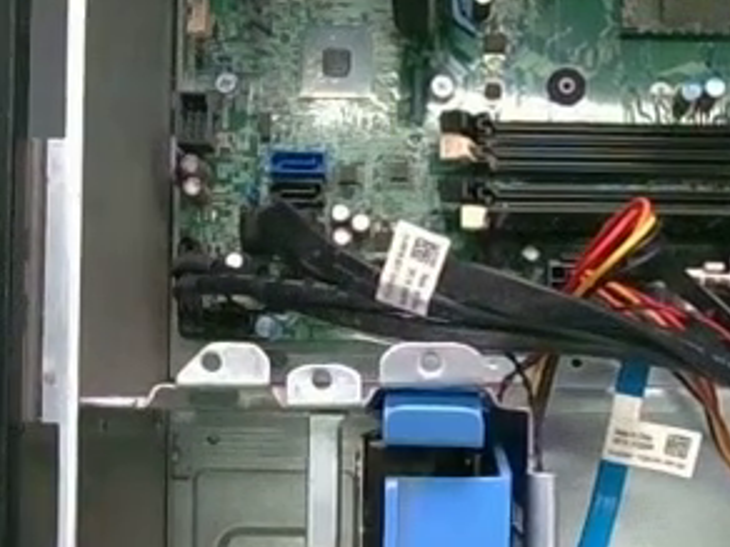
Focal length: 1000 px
What's the depth of the motherboard located at (631, 26) in this frame, in inches?
Answer:
12.4 in
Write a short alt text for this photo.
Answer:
The inside of a desktop computer, with a green circuit board, bundled black cables and a bright blue plastic part below.
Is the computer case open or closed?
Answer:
The case is open, with its internal parts exposed.
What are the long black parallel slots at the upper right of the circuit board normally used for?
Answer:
Holding memory (RAM) modules
